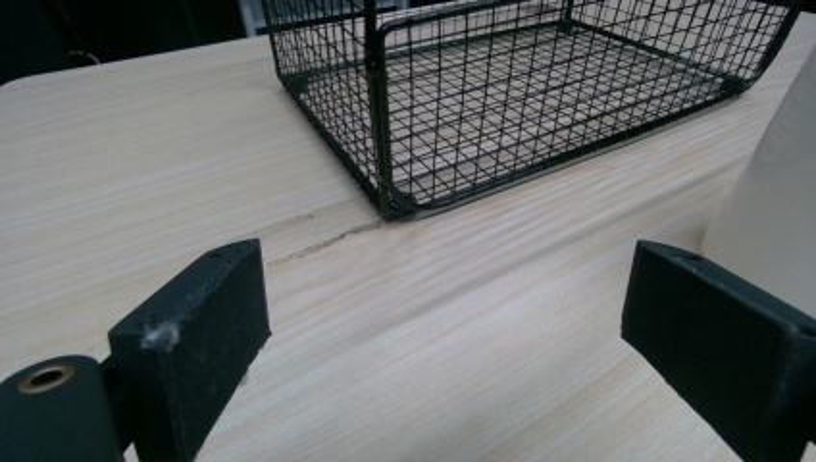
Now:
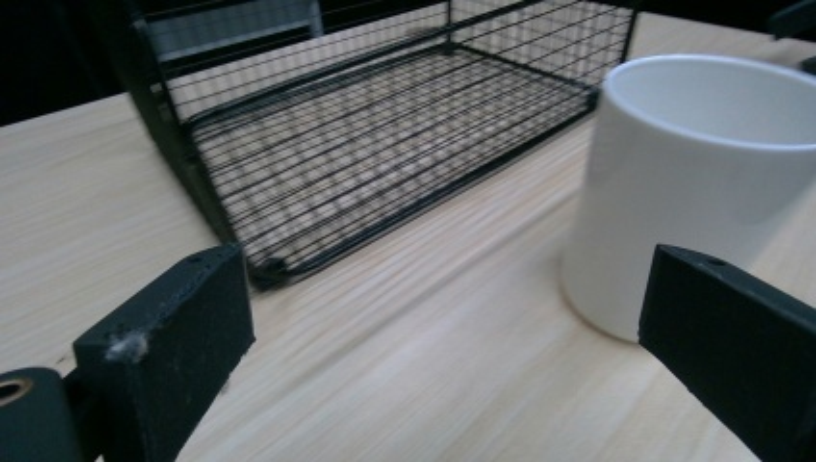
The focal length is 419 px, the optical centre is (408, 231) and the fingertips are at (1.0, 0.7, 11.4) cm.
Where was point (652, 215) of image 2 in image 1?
out of view
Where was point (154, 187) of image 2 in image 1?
[281, 120]
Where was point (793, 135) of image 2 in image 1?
out of view
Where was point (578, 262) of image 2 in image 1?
[726, 241]
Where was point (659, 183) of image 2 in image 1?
out of view
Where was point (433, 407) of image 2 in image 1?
[568, 349]
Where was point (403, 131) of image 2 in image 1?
[525, 95]
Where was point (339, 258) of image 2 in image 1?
[466, 202]
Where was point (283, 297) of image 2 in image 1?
[410, 229]
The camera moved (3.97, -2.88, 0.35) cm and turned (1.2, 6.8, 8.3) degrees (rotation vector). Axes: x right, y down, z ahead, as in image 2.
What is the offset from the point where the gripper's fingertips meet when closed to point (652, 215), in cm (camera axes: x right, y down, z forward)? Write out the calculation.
In image 1: out of view, so can't triangulate
Estimated depth ≈ 13.7 cm
Right of the camera = (x - centre x) · depth / focal length = (652 - 408) · 13.7 / 419 = 8.0 cm
Down from the camera = (y - centre y) · depth / focal length = (215 - 231) · 13.7 / 419 = -0.5 cm
Offset = (right, down, depth) - fingertips = (8.0, -0.5, 13.7) - (1.0, 0.7, 11.4) = (7.0, -1.2, 2.3) cm
Between the fingers? no
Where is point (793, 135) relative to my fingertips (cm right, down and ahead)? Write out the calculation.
In image 1: out of view, so can't triangulate
Estimated depth ≈ 14.4 cm
Right of the camera ≈ 13.4 cm
Down from the camera ≈ -3.3 cm
Offset = (right, down, depth) - fingertips = (13.4, -3.3, 14.4) - (1.0, 0.7, 11.4) = (12.4, -4.0, 3.0) cm
Between the fingers? no
